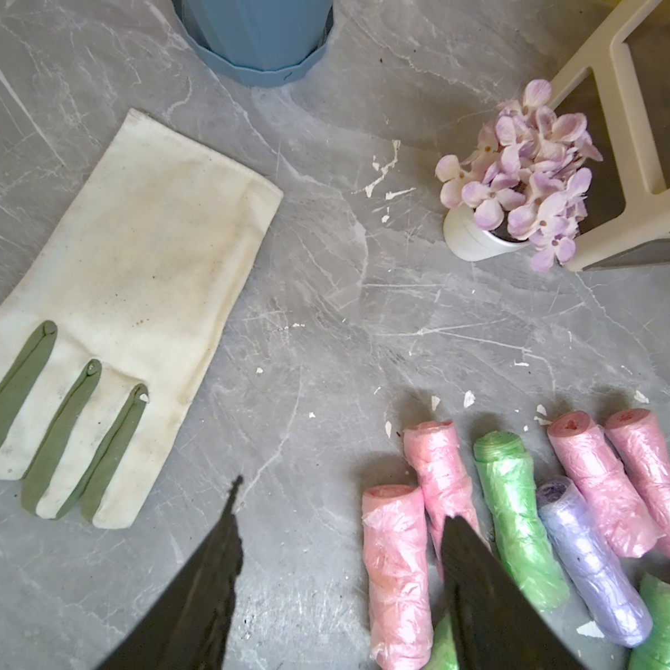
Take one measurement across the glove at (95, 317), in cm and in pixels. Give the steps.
Physical size ≈ 13.3 cm
Edge pixels: (22, 279), (203, 373)
Size in pixels = √((203 - 22)² + (373 - 279)²) = 204 px
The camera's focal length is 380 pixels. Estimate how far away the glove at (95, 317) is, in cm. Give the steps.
Depth = focal length · physical size / size in pixels = 380 · 13.3 / 204 = 24.8 cm
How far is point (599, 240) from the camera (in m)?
0.292
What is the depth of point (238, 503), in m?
0.261
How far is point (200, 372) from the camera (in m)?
0.263
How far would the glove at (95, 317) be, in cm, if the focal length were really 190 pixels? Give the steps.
Depth = focal length · physical size / size in pixels = 190 · 13.3 / 204 = 12.4 cm
